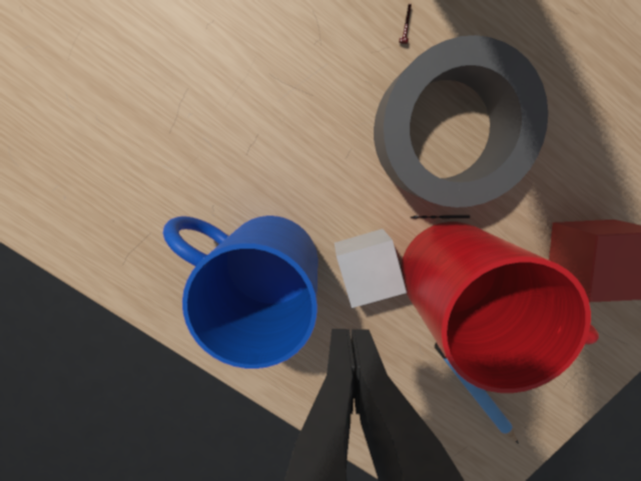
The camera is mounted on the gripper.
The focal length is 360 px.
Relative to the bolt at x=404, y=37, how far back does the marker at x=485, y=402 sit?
6.5 cm.

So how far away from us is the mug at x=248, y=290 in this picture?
31.9 cm.

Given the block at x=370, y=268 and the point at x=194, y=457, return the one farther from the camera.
The point at x=194, y=457.

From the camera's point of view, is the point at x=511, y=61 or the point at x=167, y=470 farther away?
The point at x=167, y=470.

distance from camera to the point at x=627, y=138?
29.4 cm.

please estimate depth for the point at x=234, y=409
123.5 cm.

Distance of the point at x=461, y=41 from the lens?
23.4 cm.

